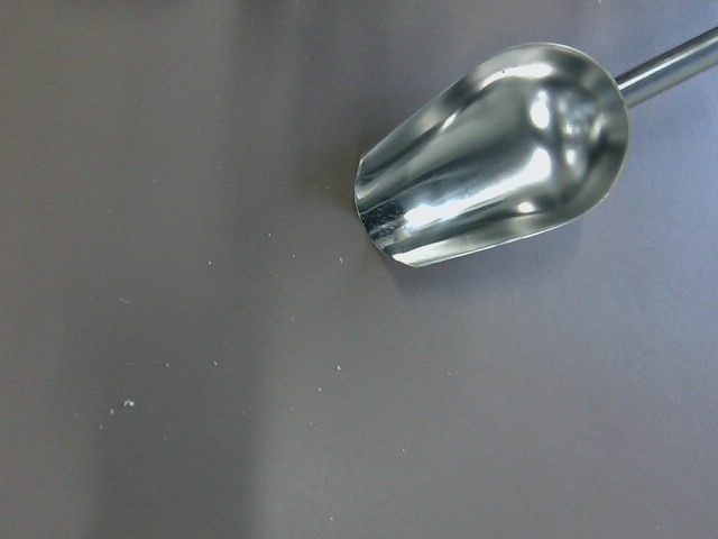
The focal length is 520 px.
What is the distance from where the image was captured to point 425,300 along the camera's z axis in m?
0.305

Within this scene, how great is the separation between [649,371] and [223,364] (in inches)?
9.99

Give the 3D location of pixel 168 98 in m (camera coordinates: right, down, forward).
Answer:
(-0.110, -0.097, 0.297)

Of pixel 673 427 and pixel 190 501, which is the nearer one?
pixel 190 501

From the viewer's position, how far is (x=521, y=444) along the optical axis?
12.11 inches

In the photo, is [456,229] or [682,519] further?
[682,519]

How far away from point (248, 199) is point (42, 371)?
149 mm

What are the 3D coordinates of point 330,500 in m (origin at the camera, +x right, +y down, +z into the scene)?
(-0.017, 0.134, 0.299)

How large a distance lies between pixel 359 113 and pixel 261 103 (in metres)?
0.057

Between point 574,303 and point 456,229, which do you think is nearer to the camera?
point 456,229

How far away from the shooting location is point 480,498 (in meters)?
0.305

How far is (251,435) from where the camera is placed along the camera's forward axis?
0.296 m

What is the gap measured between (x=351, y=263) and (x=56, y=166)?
0.573 ft

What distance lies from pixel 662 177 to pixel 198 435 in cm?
31.6

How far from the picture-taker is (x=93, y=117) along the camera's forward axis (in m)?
0.293

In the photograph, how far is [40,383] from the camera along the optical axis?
0.288 meters

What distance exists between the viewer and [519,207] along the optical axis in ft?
0.938

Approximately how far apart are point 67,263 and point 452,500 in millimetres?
259

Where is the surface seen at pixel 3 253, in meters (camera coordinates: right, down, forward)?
(-0.199, -0.008, 0.288)

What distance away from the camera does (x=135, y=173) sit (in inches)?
11.59

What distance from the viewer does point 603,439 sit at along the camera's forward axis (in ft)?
1.022
